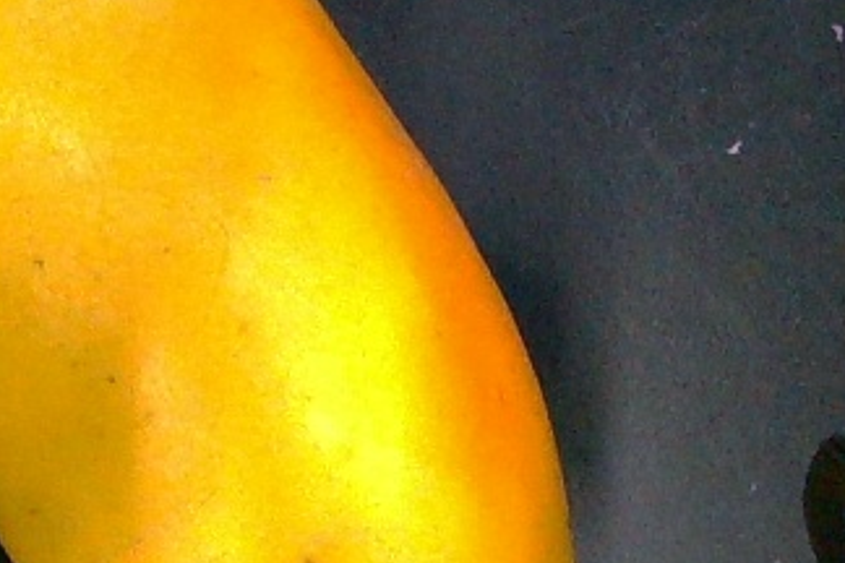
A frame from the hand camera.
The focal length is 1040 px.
Query: In the left-right direction, how far is the yellow oval fruit at pixel (199, 314) from the fingers in metres? Leave out the unit. Use signs: + is right.
Result: -0.016
Query: What's the camera's distance to the yellow oval fruit at pixel (199, 314) in metres? Leave out the unit.
Result: 0.091
Query: camera view, up or down, to get the fingers pointed at the yellow oval fruit at pixel (199, 314)
Result: up
